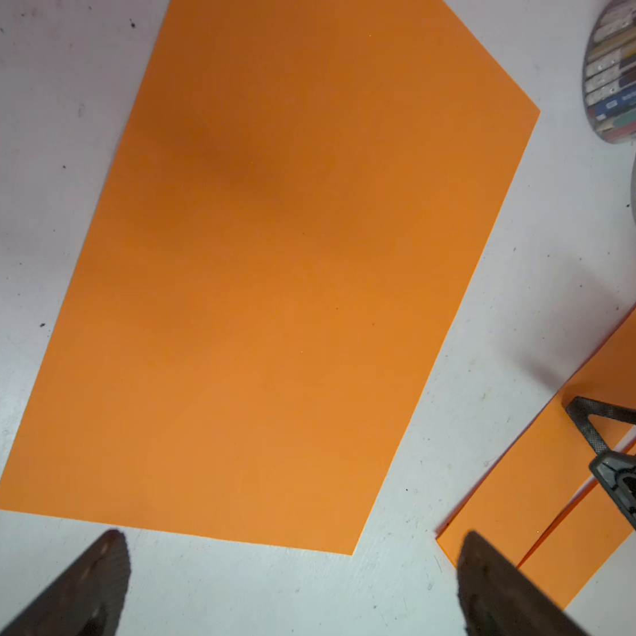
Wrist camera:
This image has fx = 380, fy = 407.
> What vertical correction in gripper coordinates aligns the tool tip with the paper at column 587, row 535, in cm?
down 24.9 centimetres
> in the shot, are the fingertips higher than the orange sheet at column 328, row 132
no
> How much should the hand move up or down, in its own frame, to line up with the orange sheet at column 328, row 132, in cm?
up 8.7 centimetres
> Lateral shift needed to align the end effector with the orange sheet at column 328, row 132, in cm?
right 2.1 centimetres
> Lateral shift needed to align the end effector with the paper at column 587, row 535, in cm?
right 29.9 centimetres
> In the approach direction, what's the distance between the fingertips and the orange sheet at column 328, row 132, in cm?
15.1 centimetres
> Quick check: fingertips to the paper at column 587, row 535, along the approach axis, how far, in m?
0.193 metres
